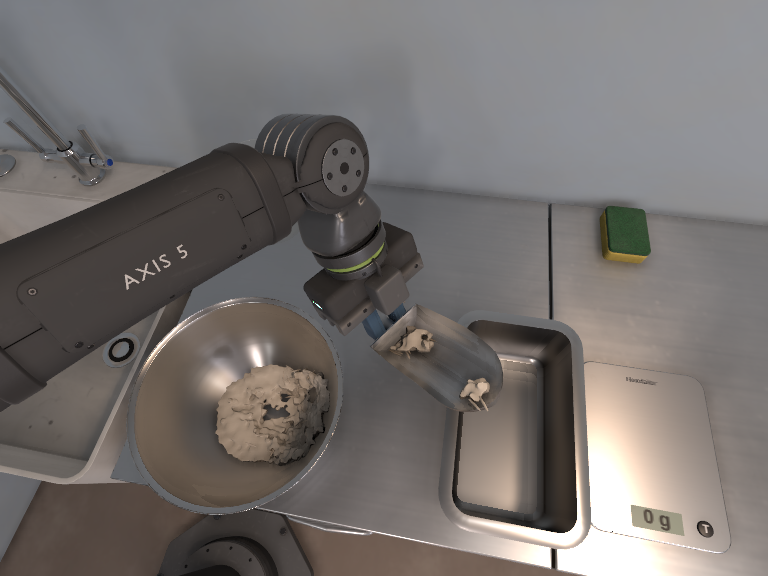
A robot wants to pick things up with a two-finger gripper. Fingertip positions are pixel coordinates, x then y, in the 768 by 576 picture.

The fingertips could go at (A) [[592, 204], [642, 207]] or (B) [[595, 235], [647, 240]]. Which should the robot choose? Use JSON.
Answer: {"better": "B", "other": "misses"}

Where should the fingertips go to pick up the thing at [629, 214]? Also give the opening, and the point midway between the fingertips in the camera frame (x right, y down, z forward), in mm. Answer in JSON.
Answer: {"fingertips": [[595, 252], [651, 259]], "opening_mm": 90, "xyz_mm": [405, -55, 705]}

